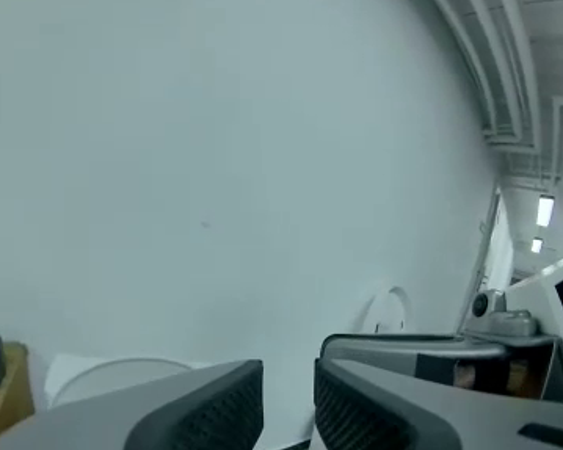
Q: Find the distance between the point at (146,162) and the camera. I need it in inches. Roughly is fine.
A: I'd estimate 21 in.
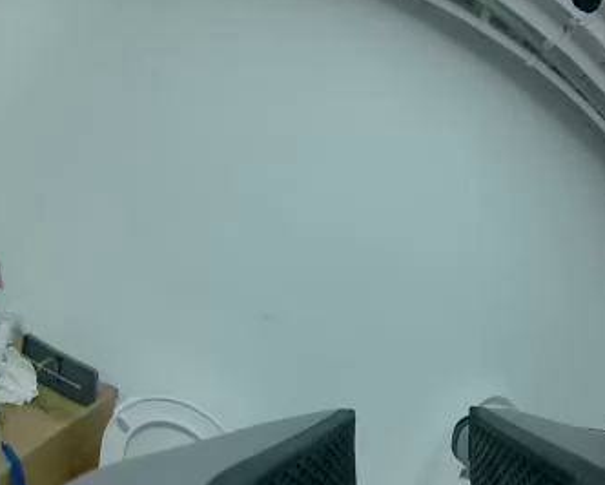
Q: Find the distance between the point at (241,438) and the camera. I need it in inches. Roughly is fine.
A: I'd estimate 3 in.
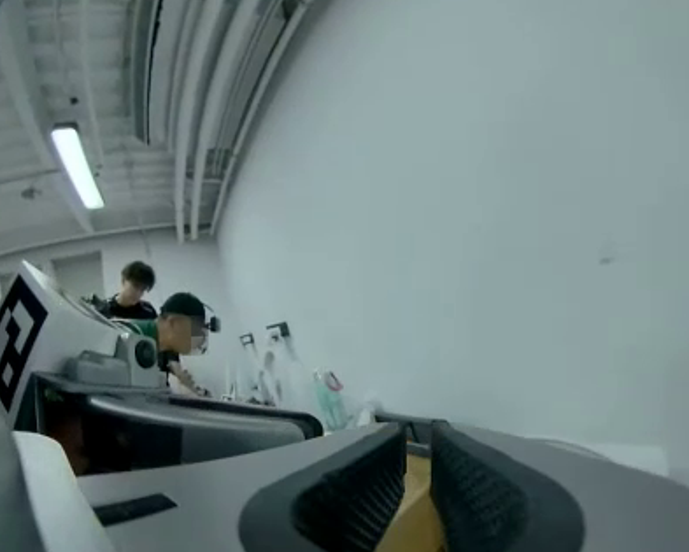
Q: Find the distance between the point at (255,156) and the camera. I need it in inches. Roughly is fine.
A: I'd estimate 78 in.
